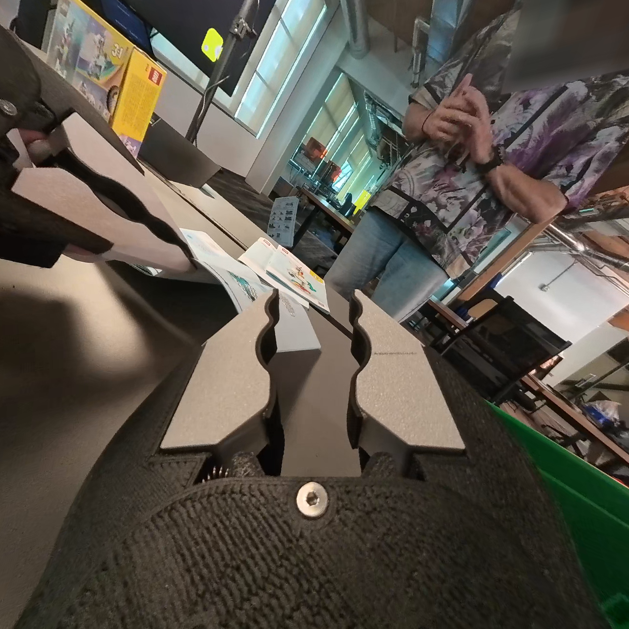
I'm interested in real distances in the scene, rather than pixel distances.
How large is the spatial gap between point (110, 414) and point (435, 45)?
4560 mm

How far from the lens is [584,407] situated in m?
3.96

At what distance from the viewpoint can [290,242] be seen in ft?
7.77

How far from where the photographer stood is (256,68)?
3.88 m

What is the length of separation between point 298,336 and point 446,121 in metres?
0.79

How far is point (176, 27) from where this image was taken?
4.760 feet

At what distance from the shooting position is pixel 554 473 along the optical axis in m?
0.22

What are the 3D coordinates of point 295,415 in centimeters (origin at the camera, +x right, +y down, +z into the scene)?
(-1.6, 8.5, 22.1)

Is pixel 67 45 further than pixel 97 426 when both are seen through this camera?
Yes

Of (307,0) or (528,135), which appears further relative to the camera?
(307,0)

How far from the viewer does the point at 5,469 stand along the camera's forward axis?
0.10 meters

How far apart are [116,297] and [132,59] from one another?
13.89 inches

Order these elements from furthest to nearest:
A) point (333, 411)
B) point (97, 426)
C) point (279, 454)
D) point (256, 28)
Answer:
point (256, 28)
point (333, 411)
point (279, 454)
point (97, 426)

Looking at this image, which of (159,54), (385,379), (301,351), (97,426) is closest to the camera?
(385,379)

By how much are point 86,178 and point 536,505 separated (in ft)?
0.74

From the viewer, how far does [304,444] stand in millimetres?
203

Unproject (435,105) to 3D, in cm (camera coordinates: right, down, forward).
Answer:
(39.9, -68.3, 87.5)

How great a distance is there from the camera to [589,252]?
4399 millimetres

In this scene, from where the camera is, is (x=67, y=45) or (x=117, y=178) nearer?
(x=117, y=178)

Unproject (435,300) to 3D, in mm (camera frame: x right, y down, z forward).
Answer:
(1009, -107, 2201)

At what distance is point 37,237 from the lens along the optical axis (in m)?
0.12

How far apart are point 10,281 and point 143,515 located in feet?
0.64

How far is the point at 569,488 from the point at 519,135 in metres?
0.90
